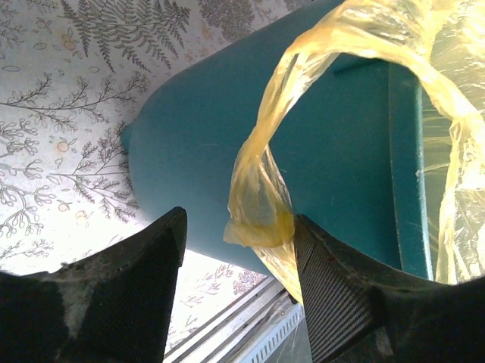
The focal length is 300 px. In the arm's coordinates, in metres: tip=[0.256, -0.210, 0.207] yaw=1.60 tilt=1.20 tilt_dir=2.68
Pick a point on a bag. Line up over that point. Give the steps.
Bag: at (261, 204)
Where the gripper would land: (238, 217)
Offset right in the picture ≈ 0.001 m
Offset up in the picture ≈ 0.007 m
Picture right, in the arm's axes = (cos(yaw), sin(yaw)) = (cos(1.60), sin(1.60)) = (-0.029, 1.000)
Picture up, in the arm's axes = (-sin(yaw), cos(yaw)) = (-1.000, -0.029)
Move = offset right × picture right + offset up × picture up = 0.001 × (-0.029, 1.000) + 0.007 × (-1.000, -0.029) = (-0.007, 0.001) m
New position = tip + move = (0.256, -0.210) + (-0.007, 0.001) = (0.249, -0.209) m
Distance to move = √((-0.007)² + 0.001²) = 0.007 m
Already lined up (within 0.02 m)? 0.007 < 0.02, so yes
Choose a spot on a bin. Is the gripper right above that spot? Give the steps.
Bin: at (341, 151)
Where the gripper would land: (238, 217)
Offset right in the picture ≈ 0.004 m
Offset up in the picture ≈ 0.029 m
Picture right, in the arm's axes = (cos(yaw), sin(yaw)) = (cos(1.60), sin(1.60)) = (-0.029, 1.000)
Picture up, in the arm's axes = (-sin(yaw), cos(yaw)) = (-1.000, -0.029)
Move = offset right × picture right + offset up × picture up = 0.004 × (-0.029, 1.000) + 0.029 × (-1.000, -0.029) = (-0.029, 0.003) m
New position = tip + move = (0.256, -0.210) + (-0.029, 0.003) = (0.227, -0.207) m
Distance to move = √((-0.029)² + 0.003²) = 0.029 m
Lined up (within 0.02 m)? 0.029 ≥ 0.02, so no
